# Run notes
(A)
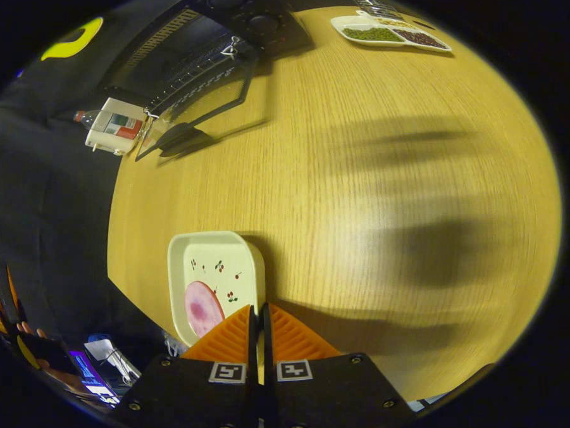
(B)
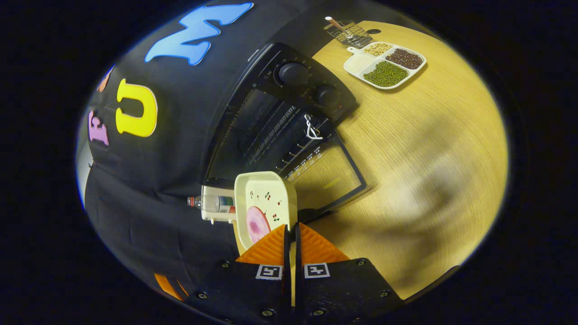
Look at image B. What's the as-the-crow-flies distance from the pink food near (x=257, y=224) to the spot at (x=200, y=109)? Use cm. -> 57.4 centimeters.
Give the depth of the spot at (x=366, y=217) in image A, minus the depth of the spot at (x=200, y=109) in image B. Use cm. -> -34.7 centimeters.
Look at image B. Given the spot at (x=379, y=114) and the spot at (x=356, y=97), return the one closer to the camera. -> The spot at (x=379, y=114).
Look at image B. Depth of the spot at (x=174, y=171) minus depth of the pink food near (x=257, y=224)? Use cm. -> 40.2 centimeters.
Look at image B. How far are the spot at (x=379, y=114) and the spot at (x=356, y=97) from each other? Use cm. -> 6.5 centimeters.
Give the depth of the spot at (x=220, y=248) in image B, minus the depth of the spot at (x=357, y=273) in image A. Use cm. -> 74.1 centimeters.
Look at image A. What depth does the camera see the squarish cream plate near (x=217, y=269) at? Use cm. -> 17.9 centimeters.
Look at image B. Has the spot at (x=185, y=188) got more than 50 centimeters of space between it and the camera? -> Yes.
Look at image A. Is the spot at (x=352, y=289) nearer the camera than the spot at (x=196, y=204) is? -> Yes.
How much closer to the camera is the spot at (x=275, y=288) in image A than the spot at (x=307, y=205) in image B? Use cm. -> 5.9 centimeters.
